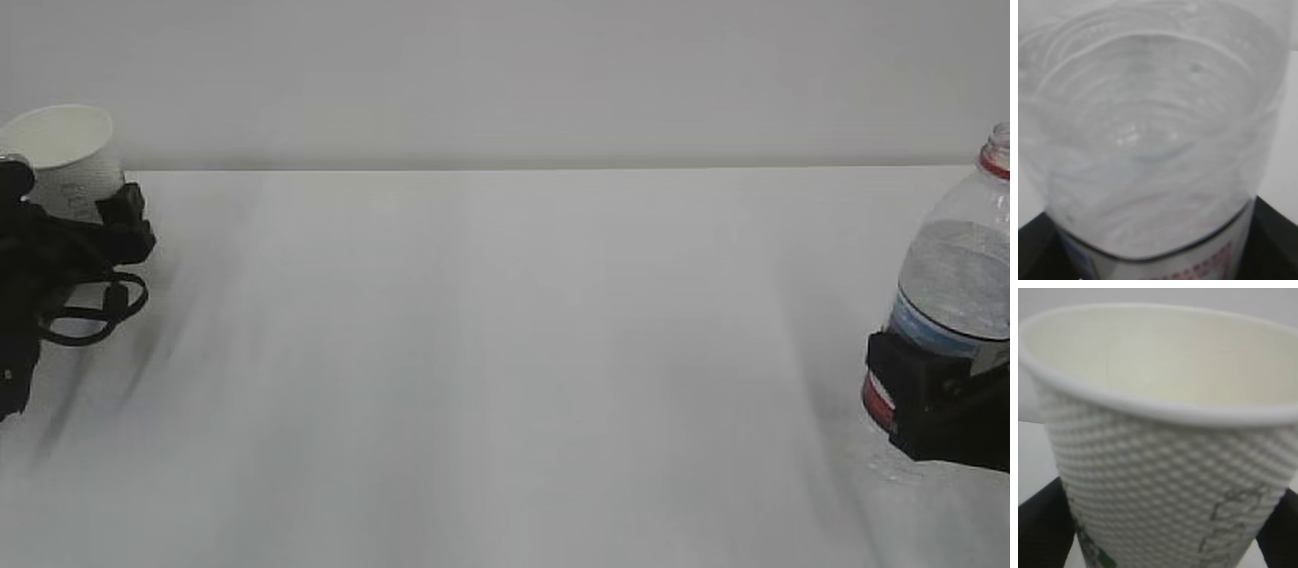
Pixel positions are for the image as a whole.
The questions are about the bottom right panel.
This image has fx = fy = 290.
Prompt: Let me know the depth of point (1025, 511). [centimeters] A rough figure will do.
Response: 8

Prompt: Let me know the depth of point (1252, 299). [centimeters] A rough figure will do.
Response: 21

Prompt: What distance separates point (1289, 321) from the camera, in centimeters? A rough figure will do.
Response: 22

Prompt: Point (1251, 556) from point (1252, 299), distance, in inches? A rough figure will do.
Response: 7

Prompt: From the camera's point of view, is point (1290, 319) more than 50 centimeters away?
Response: No

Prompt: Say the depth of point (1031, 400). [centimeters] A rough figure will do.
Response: 28

